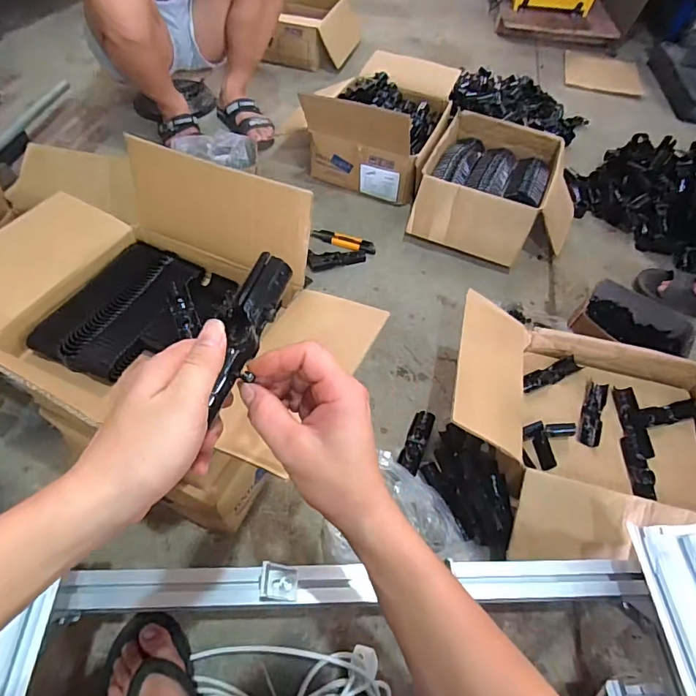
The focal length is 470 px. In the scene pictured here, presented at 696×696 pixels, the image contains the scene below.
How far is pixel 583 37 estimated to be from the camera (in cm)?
199.5

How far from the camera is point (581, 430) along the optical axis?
77.9cm

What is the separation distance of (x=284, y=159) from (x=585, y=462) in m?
1.075

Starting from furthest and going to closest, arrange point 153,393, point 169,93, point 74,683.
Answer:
point 169,93
point 74,683
point 153,393

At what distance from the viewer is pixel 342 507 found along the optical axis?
29.7 cm

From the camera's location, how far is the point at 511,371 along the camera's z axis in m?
0.748

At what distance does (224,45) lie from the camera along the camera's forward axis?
50.30 inches

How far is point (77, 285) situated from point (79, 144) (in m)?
0.910

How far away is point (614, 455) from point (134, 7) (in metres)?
1.228

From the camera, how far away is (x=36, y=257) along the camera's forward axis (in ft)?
2.236

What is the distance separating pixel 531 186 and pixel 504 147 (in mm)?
167

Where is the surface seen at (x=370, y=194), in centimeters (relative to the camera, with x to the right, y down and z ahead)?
(5.8, -40.0, 122.2)

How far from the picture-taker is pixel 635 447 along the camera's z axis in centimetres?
75.8

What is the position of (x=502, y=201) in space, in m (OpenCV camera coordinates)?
(0.347, -0.329, 1.056)

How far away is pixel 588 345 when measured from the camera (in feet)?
2.805

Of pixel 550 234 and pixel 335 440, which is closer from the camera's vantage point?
pixel 335 440

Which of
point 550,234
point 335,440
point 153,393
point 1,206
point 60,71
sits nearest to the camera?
point 153,393

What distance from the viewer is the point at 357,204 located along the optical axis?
1.190 metres

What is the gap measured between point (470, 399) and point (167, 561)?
1.642ft

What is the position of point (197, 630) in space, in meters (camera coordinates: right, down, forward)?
(-0.209, 0.392, 0.652)

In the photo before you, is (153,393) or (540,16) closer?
(153,393)

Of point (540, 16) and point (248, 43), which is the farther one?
point (540, 16)

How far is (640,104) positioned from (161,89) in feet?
5.308
